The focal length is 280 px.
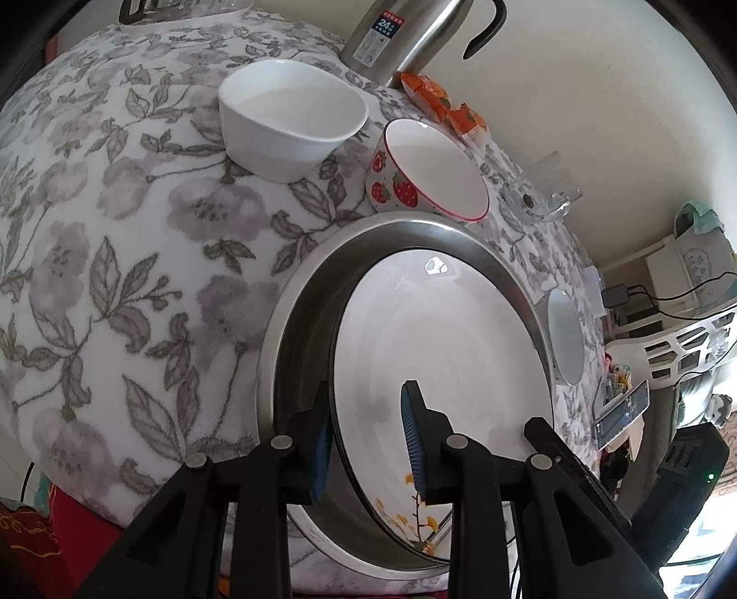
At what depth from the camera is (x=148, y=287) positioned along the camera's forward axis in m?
0.136

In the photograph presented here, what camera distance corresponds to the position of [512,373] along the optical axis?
191 millimetres

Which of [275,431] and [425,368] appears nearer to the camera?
[275,431]

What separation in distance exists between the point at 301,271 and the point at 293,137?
9.0 cm

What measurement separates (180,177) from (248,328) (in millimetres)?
130

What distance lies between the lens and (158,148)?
151 mm

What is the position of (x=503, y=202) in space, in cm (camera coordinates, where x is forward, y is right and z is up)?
(35.7, 20.0, 16.8)

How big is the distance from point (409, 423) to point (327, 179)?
0.205 m

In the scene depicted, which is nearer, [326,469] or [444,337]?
[326,469]

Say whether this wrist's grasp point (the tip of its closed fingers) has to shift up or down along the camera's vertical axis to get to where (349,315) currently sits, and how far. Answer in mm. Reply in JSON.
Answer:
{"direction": "up", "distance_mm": 35}

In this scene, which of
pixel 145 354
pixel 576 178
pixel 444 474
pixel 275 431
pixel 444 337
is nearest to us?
pixel 444 474

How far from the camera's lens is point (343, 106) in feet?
0.617

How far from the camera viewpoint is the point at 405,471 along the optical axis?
0.140 metres

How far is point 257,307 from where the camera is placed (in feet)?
0.555

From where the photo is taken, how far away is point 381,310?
0.492ft

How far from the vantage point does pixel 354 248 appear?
146mm

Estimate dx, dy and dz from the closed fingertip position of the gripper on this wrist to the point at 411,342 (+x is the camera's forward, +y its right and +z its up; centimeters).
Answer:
(3.3, 2.6, 2.0)

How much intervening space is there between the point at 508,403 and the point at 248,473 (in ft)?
0.605

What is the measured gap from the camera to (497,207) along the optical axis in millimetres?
347

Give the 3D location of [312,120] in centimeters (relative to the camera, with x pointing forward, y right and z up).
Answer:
(21.3, -5.1, 18.3)

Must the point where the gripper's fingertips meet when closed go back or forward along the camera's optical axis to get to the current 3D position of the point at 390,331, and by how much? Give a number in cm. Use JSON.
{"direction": "forward", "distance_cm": 2.5}

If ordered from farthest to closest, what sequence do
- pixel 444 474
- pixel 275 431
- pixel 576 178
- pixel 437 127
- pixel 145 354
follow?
pixel 576 178 > pixel 437 127 > pixel 145 354 > pixel 275 431 > pixel 444 474

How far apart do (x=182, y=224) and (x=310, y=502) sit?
18.2cm

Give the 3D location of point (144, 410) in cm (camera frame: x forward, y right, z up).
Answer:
(11.9, -12.8, -5.4)

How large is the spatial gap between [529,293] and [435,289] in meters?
0.236

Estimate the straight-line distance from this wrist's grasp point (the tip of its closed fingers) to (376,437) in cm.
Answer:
2.9
